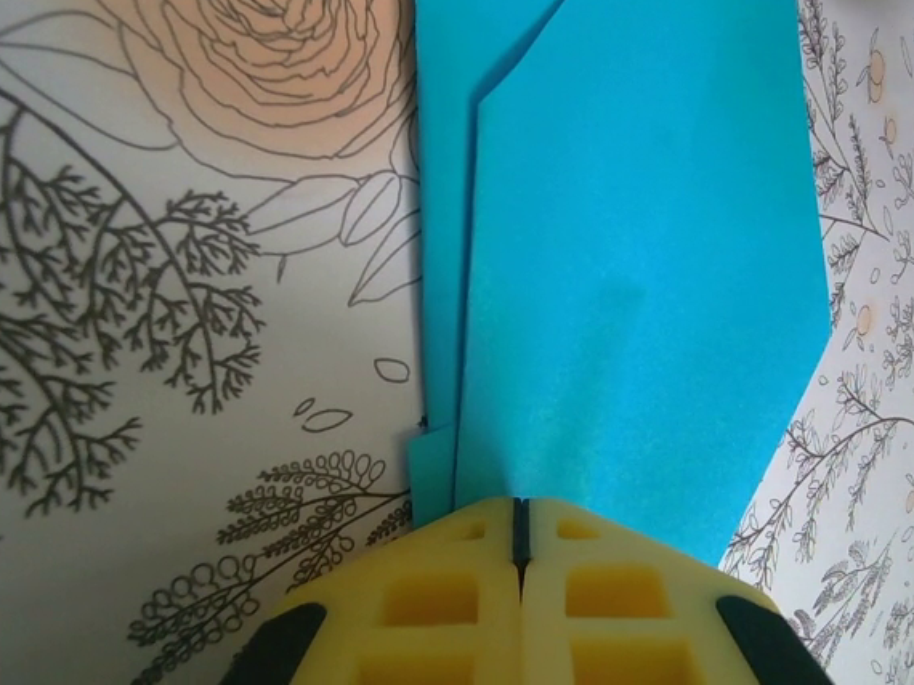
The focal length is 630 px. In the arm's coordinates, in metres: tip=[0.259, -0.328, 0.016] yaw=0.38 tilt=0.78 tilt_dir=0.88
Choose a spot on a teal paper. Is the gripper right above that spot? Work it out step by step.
Teal paper: at (647, 328)
Going straight down, the gripper lands at: (505, 522)
Gap right in the picture ≈ 0.027 m
Gap up in the picture ≈ 0.028 m
Picture right, in the arm's axes = (cos(yaw), sin(yaw)) = (cos(0.38), sin(0.38)) = (0.929, 0.371)
Picture up, in the arm's axes = (-sin(yaw), cos(yaw)) = (-0.371, 0.929)
Move = gap right × picture right + gap up × picture up = 0.027 × (0.929, 0.371) + 0.028 × (-0.371, 0.929) = (0.015, 0.036) m
New position = tip + move = (0.259, -0.328) + (0.015, 0.036) = (0.274, -0.292) m
Length of the move = √(0.015² + 0.036²) = 0.039 m
Lined up (within 0.02 m)? 0.039 ≥ 0.02, so no
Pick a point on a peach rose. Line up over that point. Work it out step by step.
Peach rose: at (265, 26)
Going straight down, the gripper lands at: (505, 522)
Gap right in the picture ≈ -0.034 m
Gap up in the picture ≈ 0.066 m
Picture right, in the arm's axes = (cos(yaw), sin(yaw)) = (cos(0.38), sin(0.38)) = (0.929, 0.371)
Picture up, in the arm's axes = (-sin(yaw), cos(yaw)) = (-0.371, 0.929)
Move = gap right × picture right + gap up × picture up = -0.034 × (0.929, 0.371) + 0.066 × (-0.371, 0.929) = (-0.056, 0.049) m
New position = tip + move = (0.259, -0.328) + (-0.056, 0.049) = (0.203, -0.279) m
Length of the move = √((-0.056)² + 0.049²) = 0.074 m
Already lined up (within 0.02 m)? 0.074 ≥ 0.02, so no
